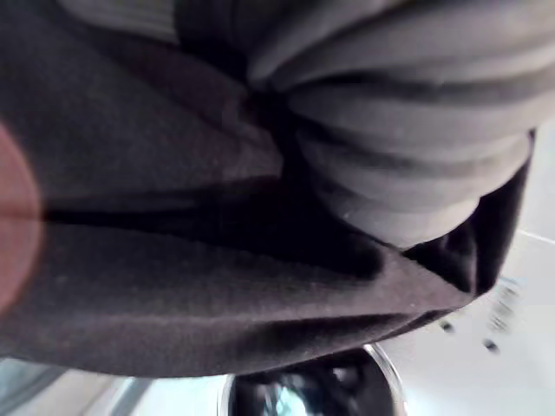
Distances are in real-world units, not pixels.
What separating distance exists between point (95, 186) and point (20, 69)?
0.03 meters

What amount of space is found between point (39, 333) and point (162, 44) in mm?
70

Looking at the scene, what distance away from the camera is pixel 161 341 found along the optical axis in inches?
2.60

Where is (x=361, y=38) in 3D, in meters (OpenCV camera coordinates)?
(0.012, -0.028, 0.041)

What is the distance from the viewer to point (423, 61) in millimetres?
41

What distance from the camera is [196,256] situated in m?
0.06

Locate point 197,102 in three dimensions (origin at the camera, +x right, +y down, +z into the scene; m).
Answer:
(-0.023, -0.029, 0.068)

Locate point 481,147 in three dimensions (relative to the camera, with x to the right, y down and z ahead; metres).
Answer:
(0.039, -0.013, 0.051)

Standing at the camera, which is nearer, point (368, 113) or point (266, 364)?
point (368, 113)

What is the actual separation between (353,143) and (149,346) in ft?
0.23

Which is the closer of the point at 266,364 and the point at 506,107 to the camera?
the point at 506,107

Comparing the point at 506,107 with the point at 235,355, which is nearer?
the point at 506,107

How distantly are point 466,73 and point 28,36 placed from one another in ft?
0.29

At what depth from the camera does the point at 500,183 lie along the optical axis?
6.0cm

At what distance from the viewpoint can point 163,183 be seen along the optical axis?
6.7cm

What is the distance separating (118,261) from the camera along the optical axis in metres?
0.06

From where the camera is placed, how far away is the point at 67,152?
0.198 feet

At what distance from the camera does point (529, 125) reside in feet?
0.16

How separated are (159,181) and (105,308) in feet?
0.10

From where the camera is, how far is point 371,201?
6.6 cm
